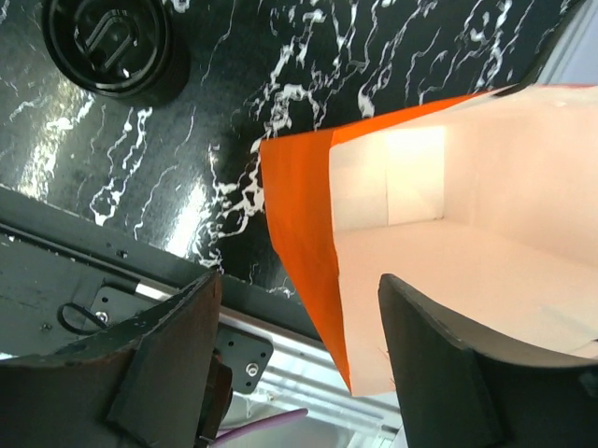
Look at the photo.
### What depth would a depth sensor at the camera report for the surface at 62,264 in centimetres? Leave out the unit.
36.7

### hey which is further back, the surface at 485,401 or the surface at 420,13
surface at 420,13

### In terms of depth, which comes first from the camera: the surface at 112,26 or the surface at 221,147?
surface at 112,26

### How far does the camera sit from the surface at 200,171 in centimetres? Leave out the unit.
37.9

